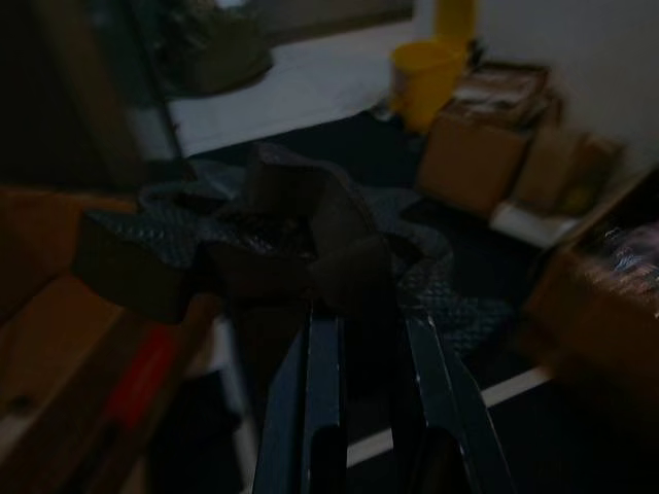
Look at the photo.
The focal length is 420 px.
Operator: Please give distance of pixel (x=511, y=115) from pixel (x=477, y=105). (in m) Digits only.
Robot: 0.092
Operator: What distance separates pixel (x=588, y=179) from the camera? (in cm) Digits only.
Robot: 101.4
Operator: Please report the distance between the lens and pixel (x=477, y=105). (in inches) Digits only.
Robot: 43.1
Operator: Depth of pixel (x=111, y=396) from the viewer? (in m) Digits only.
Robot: 0.411
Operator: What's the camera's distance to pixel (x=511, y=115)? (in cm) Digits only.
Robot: 104.9
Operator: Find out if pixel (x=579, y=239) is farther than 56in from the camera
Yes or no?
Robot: No
